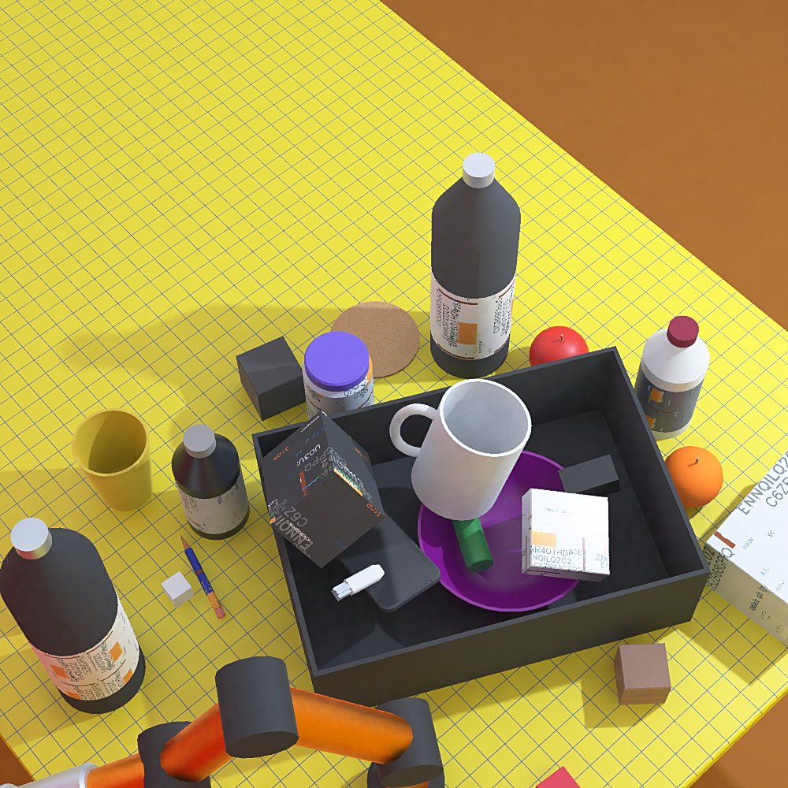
3D dist the mug near (x=459, y=467) to the bottle near (x=72, y=616) ... 0.38 m
range to the box near (x=565, y=535) ... 1.41 m
depth to point (x=407, y=449) ... 1.44 m
lens-to-mug near (x=459, y=467) distance ... 1.38 m
camera range to the bottle near (x=72, y=616) ... 1.23 m
viewer distance to point (x=365, y=702) ... 1.41 m
farther from camera (point (x=210, y=236) vs point (x=593, y=589)) ... point (x=210, y=236)
farther from lens, point (x=320, y=678) or point (x=438, y=130) ... point (x=438, y=130)
